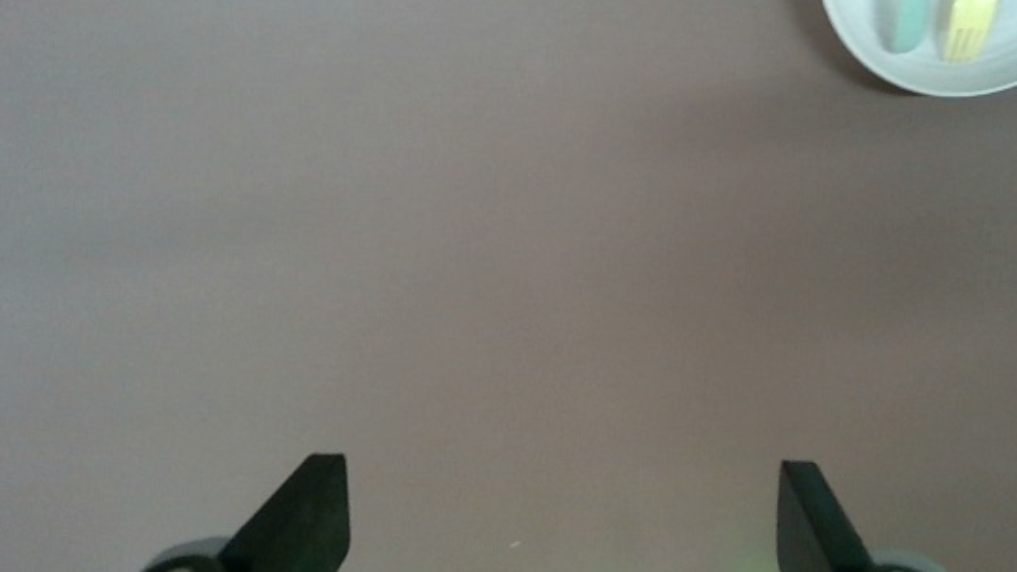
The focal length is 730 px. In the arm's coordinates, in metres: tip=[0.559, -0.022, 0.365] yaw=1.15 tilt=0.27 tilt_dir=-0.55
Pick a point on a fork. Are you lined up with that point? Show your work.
Fork: pixel (974, 4)
Going straight down, the gripper lands at: (612, 130)
Offset right in the picture: about 0.232 m
Offset up in the picture: about 0.082 m
Picture right, in the arm's axes = (cos(yaw), sin(yaw)) = (cos(1.15), sin(1.15)) = (0.408, 0.913)
Picture up, in the arm's axes = (-sin(yaw), cos(yaw)) = (-0.913, 0.408)
Move = offset right * picture right + offset up * picture up = 0.232 * (0.408, 0.913) + 0.082 * (-0.913, 0.408) = (0.020, 0.245) m
New position = tip + move = (0.559, -0.022) + (0.020, 0.245) = (0.579, 0.223) m
Length of the move = sqrt(0.020^2 + 0.245^2) = 0.246 m
Lined up (within 0.02 m)? 0.246 >= 0.02, so no
